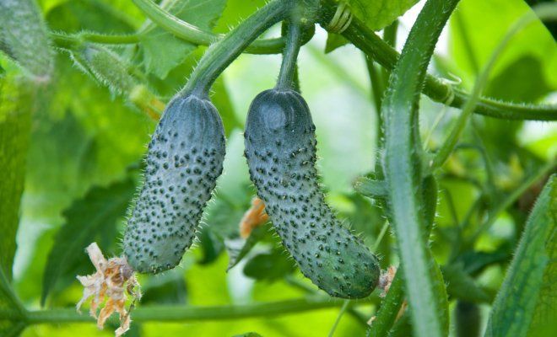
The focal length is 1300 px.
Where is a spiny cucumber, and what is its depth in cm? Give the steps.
Location: (302, 195)
Edge pixels: (256, 96), (349, 296)
Span in the image = √((349 − 256)² + (296 − 96)²) = 221 px
True span ≈ 8.5 cm
Depth = focal length × true span / span in the image = 1300 × 8.5 / 221 = 50.0 cm
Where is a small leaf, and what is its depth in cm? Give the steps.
Location: (84, 227)
Edge pixels: (40, 300), (126, 179)
Span in the image = √((126 − 40)² + (300 − 179)²) = 148 px
True span ≈ 8.4 cm
Depth = focal length × true span / span in the image = 1300 × 8.4 / 148 = 73.8 cm
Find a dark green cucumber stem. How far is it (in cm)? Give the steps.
Location: (289, 57)
Edge pixels: (284, 89), (295, 20)
Span in the image = √((295 − 284)² + (89 − 20)²) = 70 px
True span ≈ 2.7 cm
Depth = focal length × true span / span in the image = 1300 × 2.7 / 70 = 50.1 cm
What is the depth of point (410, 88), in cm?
49.5
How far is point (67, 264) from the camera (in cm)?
72.8
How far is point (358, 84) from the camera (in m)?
0.95
